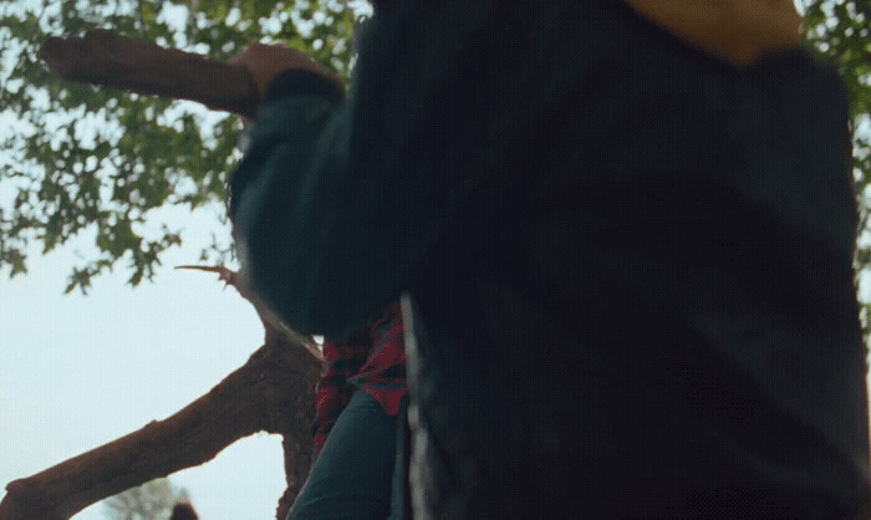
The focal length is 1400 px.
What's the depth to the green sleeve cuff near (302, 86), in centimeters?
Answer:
149
